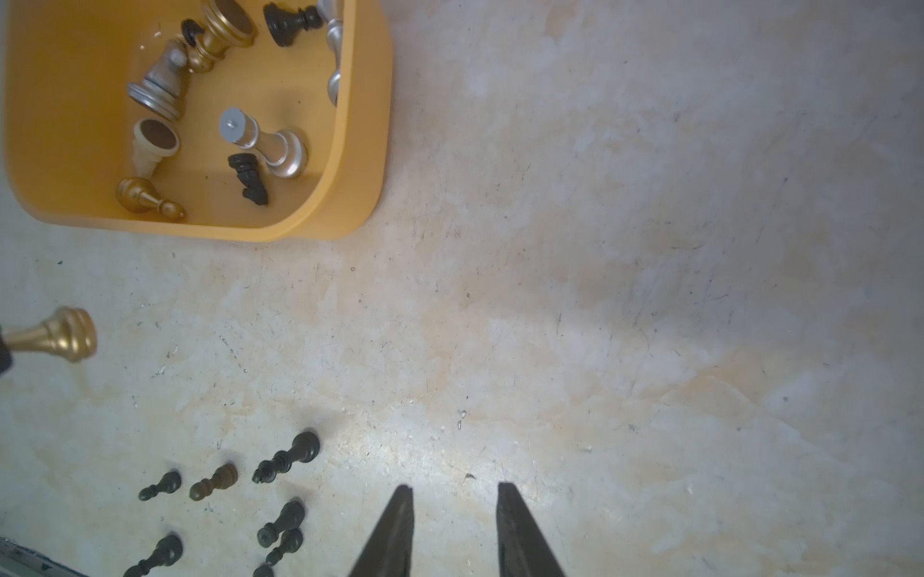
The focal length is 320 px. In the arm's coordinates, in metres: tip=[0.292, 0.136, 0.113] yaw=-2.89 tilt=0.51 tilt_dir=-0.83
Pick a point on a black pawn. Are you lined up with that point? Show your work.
Black pawn: at (290, 520)
Going straight down, the gripper lands at: (502, 389)
Offset right in the image ≈ -0.143 m
Offset up in the image ≈ -0.091 m
Image right, in the arm's axes = (cos(yaw), sin(yaw)) = (cos(-2.89), sin(-2.89)) = (-0.969, -0.249)
Image up, in the arm's axes = (-sin(yaw), cos(yaw)) = (0.249, -0.969)
Move = offset right · image right + offset up · image up = -0.143 · (-0.969, -0.249) + (-0.091) · (0.249, -0.969) = (0.116, 0.124) m
Goal = tip + move = (0.292, 0.136) + (0.116, 0.124) = (0.408, 0.260) m
Length of the move = √(0.116² + 0.124²) = 0.170 m
Lined up (within 0.02 m)? 0.170 ≥ 0.02, so no
